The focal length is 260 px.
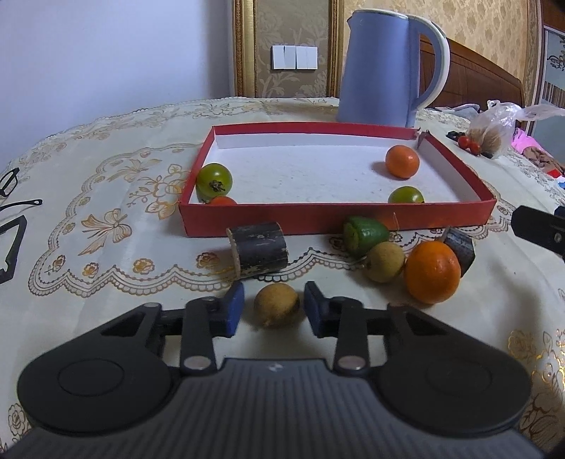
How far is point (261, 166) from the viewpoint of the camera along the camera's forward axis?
0.304 m

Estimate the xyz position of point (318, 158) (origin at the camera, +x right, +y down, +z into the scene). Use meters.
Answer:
(0.054, -0.081, 0.321)

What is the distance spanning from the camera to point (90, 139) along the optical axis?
44.1cm

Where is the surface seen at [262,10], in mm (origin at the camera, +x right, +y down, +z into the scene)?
(-41, -703, 660)

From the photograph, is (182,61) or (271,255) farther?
(182,61)

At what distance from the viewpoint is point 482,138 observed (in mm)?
381

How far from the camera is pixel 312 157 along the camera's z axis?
323 millimetres

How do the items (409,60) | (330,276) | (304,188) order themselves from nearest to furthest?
1. (330,276)
2. (304,188)
3. (409,60)

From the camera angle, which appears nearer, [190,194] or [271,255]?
[271,255]

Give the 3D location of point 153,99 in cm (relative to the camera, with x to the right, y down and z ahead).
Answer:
(-43.5, -44.4, 79.5)

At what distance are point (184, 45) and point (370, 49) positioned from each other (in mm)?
691

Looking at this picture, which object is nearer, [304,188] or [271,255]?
[271,255]

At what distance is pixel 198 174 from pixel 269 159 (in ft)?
0.357

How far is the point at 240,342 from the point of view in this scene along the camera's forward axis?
142 mm

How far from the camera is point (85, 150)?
39.3 centimetres

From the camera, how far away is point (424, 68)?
0.910 m

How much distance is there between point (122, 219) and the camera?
229 mm

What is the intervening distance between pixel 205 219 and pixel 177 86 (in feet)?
2.714

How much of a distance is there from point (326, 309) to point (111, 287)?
158 millimetres

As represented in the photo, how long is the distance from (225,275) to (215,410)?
139 mm

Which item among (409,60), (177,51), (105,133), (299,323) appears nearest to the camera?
(299,323)

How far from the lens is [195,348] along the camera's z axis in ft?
0.218

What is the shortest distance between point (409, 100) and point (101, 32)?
37.88 inches
